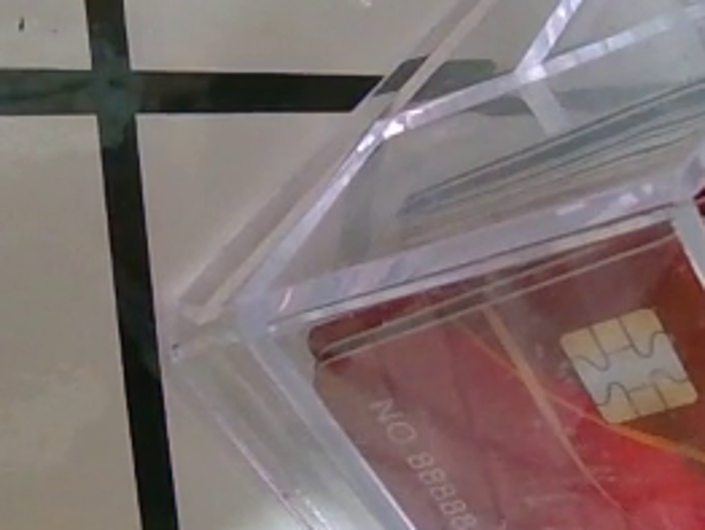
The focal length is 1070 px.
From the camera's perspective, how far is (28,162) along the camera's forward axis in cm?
9.0

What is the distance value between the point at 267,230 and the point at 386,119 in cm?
2.1

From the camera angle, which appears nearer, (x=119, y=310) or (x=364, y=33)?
(x=119, y=310)

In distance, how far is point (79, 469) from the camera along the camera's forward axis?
93mm

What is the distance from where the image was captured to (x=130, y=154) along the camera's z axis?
97 millimetres

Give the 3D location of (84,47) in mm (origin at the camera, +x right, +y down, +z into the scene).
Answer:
(-24, -19, 95)

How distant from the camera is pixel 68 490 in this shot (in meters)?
0.092

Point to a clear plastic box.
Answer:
(555, 1)

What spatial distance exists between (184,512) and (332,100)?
0.148 feet

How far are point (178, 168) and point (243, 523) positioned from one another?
3.5 centimetres

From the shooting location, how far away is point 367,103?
11.6 cm

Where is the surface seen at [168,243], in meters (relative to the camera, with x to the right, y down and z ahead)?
(-0.017, -0.002, 0.099)

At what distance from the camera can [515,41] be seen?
134 mm

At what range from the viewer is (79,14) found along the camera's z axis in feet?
0.309

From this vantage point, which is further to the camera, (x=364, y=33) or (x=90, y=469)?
(x=364, y=33)

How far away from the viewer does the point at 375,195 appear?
0.116m

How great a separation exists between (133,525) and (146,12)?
4.7cm
